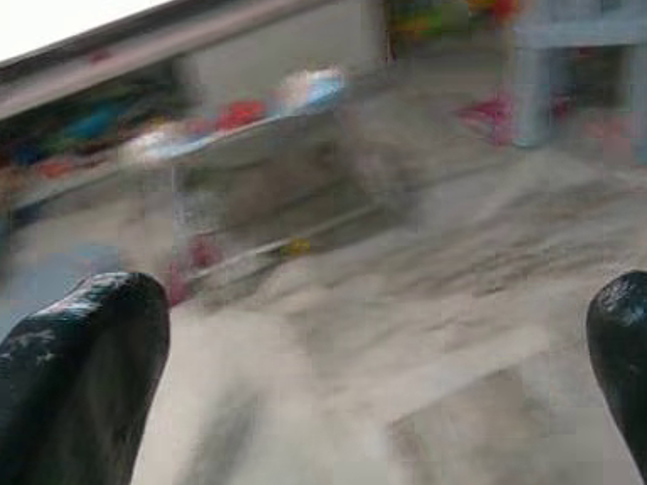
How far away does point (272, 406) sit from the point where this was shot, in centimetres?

Around 113.1 centimetres.

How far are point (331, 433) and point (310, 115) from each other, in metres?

Around 0.529 metres.

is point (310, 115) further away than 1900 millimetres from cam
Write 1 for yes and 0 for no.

0

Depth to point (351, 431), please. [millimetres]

Around 1048 millimetres.

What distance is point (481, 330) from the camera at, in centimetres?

Around 114.6 centimetres.

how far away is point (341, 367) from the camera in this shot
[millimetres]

Around 1158 millimetres.

